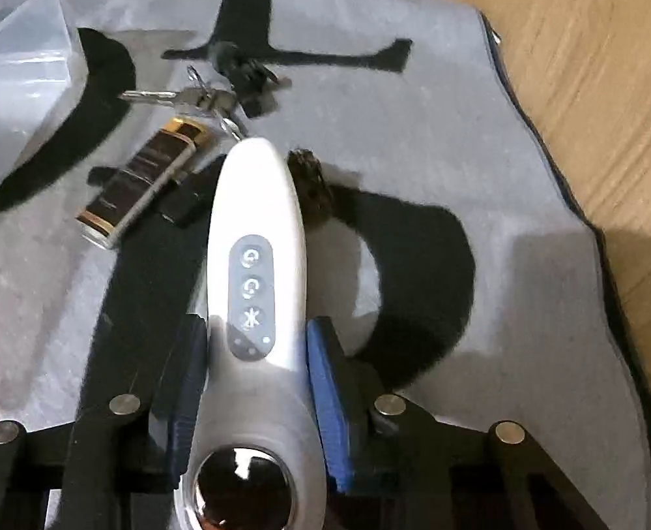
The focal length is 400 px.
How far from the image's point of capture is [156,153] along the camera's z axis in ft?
0.573

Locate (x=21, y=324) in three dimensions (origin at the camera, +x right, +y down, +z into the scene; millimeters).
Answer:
(-124, 28, 131)

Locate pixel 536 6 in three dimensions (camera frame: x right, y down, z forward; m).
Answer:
(0.150, -0.162, 0.200)

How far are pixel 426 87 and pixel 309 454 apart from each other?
22.9 cm

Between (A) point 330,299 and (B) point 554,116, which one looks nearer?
(A) point 330,299

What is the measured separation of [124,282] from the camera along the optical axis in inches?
5.88

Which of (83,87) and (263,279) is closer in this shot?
(263,279)

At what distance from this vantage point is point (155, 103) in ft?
0.677

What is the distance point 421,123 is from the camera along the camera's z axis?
0.723ft

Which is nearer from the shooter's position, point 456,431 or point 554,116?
point 456,431

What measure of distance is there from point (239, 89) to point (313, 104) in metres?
0.043

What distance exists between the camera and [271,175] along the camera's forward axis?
139 mm

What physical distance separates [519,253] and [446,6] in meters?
0.217

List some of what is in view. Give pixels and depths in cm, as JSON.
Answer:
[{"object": "black-gold lighter", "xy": [143, 184], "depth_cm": 16.5}]

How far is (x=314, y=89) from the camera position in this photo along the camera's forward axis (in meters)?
0.227

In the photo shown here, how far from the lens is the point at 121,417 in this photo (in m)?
0.069

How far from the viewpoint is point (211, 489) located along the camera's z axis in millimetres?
86

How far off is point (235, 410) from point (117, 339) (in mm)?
68
